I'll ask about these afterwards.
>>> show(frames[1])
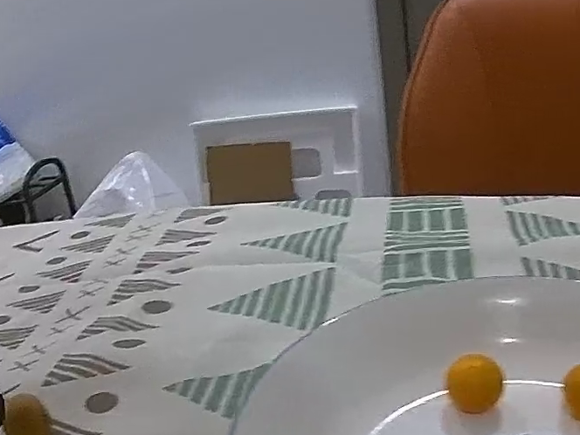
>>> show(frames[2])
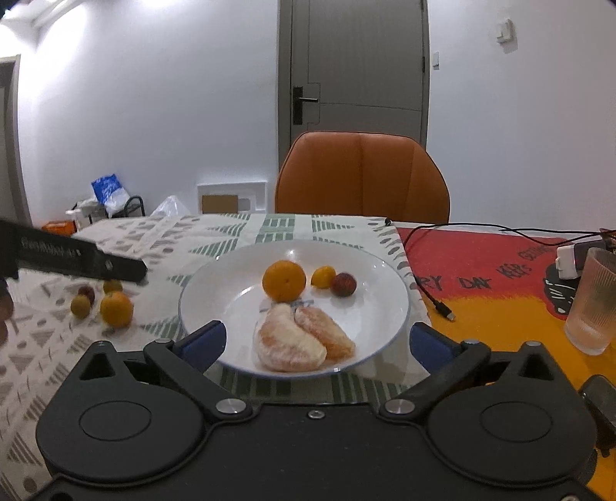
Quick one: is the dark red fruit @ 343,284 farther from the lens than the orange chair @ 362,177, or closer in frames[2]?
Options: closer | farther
closer
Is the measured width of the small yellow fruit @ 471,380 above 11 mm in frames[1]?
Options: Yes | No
Yes
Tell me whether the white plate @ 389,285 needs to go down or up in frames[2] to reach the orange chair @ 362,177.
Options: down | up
up
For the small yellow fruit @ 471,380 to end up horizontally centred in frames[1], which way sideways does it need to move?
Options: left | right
left
